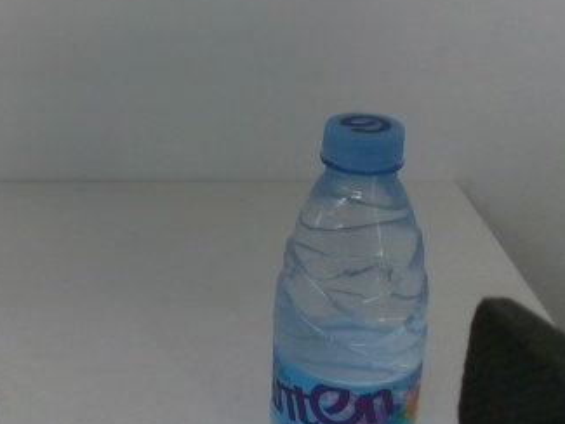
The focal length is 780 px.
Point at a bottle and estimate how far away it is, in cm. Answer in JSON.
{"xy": [352, 280], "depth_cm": 30.6}
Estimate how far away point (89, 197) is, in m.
0.63
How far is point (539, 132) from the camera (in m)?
0.62
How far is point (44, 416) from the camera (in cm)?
39.2
